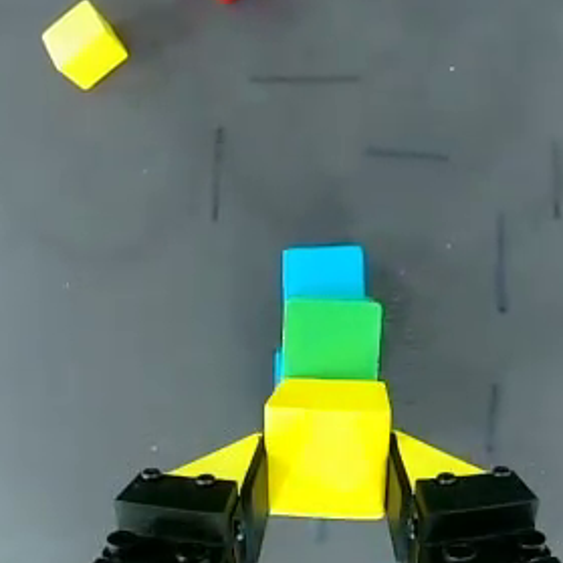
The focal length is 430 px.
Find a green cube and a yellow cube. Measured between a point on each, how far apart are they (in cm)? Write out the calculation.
Green cube: at (331, 333), depth ≈ 12.8 cm
Yellow cube: at (83, 47), depth ≈ 15.0 cm
Offset in the image plane ≈ 17.3 cm
Depth offset = 15.0 - 12.8 = 2.2 cm
Distance = √(offset in the image plane² + depth offset²) = √(17.3² + 2.2²) = 17.4 cm
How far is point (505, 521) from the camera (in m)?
0.065
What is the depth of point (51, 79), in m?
0.177
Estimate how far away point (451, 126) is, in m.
0.186
